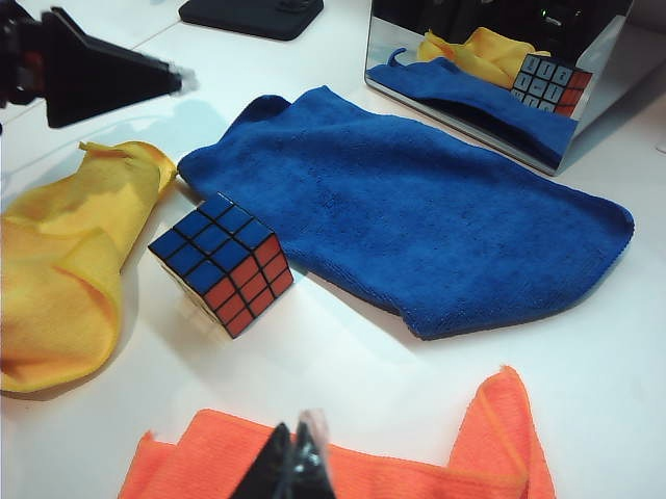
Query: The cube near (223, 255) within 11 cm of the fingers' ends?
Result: No.
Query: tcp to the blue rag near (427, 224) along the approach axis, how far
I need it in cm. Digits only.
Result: 23.4
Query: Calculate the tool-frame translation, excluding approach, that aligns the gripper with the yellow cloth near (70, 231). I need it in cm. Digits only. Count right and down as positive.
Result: -19.7, +9.3
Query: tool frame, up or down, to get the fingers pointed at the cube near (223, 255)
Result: down
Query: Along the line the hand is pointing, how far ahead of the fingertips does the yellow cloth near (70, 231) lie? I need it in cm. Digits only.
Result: 24.3
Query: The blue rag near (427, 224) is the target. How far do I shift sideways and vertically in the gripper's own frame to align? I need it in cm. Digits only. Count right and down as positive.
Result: +6.7, +7.9
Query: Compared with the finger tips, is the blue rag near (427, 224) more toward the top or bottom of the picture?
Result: Top.
